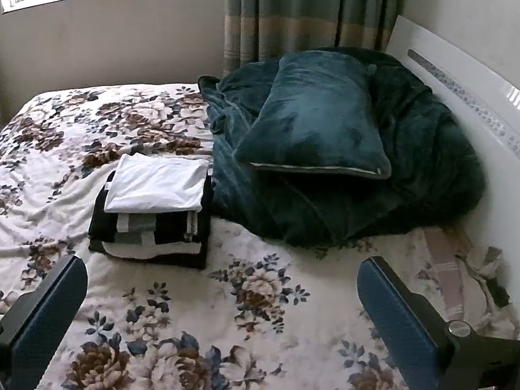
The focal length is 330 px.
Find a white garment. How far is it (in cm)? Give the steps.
Pixel: (145, 183)
Endpoints: (111, 182), (203, 189)
Size in the image = sqrt((203 - 111)**2 + (189 - 182)**2) = 92 px
Actual size ~ 27.3 cm
Depth = focal length * actual size / size in the image = 330 * 27.3 / 92 = 97.9 cm
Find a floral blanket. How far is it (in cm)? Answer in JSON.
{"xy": [248, 372], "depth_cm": 63.3}
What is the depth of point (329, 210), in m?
0.854
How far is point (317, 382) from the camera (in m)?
0.599
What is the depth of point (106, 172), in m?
1.159
